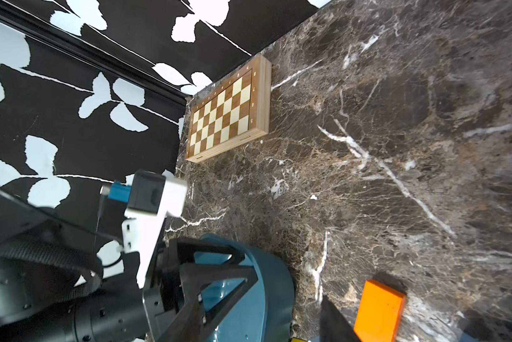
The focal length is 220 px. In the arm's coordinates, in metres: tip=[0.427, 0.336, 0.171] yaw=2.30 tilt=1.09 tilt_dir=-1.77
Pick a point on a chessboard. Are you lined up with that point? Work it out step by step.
Chessboard: pixel (229, 120)
Spot straight below the gripper: (382, 286)
Offset right in the picture ≈ -0.203 m
Offset up in the picture ≈ 0.236 m
Picture right, in the arm's axes = (cos(yaw), sin(yaw)) = (cos(2.30), sin(2.30)) = (-0.666, 0.746)
Picture up, in the arm's axes = (-sin(yaw), cos(yaw)) = (-0.746, -0.666)
Move = offset right × picture right + offset up × picture up = -0.203 × (-0.666, 0.746) + 0.236 × (-0.746, -0.666) = (-0.041, -0.309) m
Goal = tip + move = (0.427, 0.336) + (-0.041, -0.309) = (0.386, 0.027) m
Distance to move = √((-0.041)² + (-0.309)²) = 0.312 m
Lined up (within 0.02 m)? 0.312 ≥ 0.02, so no
